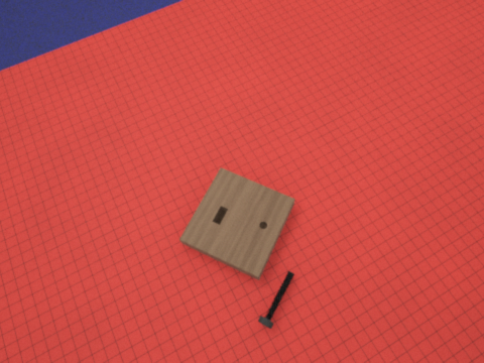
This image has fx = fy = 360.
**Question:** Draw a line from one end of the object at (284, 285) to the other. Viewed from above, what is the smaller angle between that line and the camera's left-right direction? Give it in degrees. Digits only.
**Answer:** 59

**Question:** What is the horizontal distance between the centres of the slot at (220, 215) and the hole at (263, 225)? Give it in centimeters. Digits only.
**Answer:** 3.6

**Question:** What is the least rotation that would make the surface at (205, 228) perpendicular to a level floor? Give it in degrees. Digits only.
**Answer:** 90

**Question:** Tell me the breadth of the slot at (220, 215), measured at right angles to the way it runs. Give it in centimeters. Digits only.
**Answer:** 0.7

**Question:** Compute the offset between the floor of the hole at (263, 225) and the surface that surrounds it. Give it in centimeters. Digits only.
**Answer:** 0.5

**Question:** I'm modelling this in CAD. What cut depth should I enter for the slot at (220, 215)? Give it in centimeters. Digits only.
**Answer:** 1.0

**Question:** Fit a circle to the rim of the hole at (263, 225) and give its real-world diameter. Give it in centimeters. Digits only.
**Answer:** 0.6

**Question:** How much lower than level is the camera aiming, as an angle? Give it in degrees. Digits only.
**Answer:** 65

